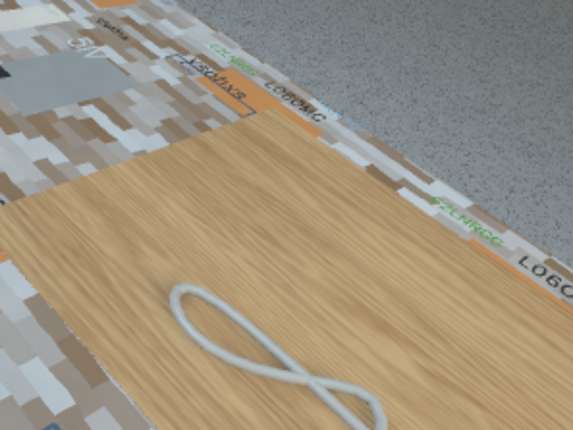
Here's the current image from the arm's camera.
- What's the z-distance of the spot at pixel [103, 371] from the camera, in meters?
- 0.239 meters
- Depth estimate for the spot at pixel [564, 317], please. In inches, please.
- 12.5 inches
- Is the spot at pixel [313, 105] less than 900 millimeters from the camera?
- yes
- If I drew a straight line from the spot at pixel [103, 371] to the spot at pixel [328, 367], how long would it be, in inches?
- 4.0 inches
